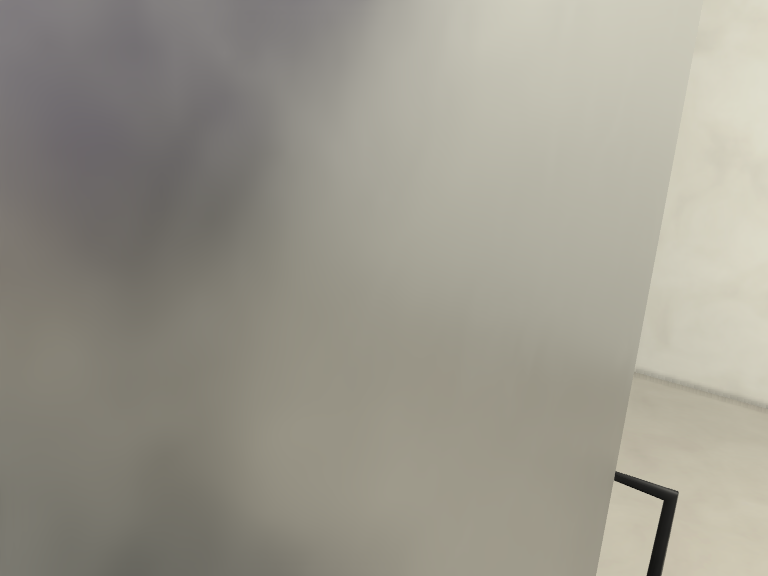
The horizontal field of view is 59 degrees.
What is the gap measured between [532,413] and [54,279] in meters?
0.34

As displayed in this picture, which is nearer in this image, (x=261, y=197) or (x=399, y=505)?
(x=261, y=197)

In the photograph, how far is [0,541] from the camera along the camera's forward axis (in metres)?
0.14

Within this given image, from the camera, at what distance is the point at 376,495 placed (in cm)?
28.1

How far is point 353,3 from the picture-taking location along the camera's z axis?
200 millimetres

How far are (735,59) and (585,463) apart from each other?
308.3cm

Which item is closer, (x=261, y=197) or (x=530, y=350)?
(x=261, y=197)

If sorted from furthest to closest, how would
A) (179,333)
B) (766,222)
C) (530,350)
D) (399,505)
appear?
(766,222), (530,350), (399,505), (179,333)

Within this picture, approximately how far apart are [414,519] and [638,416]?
3.14 meters

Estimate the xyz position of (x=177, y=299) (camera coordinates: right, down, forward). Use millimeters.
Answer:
(-51, 3, 169)

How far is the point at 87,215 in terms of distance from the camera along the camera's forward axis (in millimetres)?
144

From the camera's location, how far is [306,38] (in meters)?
0.19

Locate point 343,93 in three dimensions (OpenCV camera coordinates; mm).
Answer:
(-12, -58, 205)

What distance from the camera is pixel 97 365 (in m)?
0.15

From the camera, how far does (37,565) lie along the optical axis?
153 millimetres

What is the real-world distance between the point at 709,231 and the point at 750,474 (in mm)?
1157

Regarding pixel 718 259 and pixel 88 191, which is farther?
pixel 718 259

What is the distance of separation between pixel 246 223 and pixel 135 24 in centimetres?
5.7

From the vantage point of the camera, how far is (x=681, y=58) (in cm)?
55.6

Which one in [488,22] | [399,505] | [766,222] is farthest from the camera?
[766,222]

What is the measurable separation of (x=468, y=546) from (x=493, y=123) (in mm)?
236

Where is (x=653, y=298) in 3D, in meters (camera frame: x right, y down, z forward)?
(1.385, 0.054, 3.519)

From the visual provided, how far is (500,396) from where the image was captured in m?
0.38
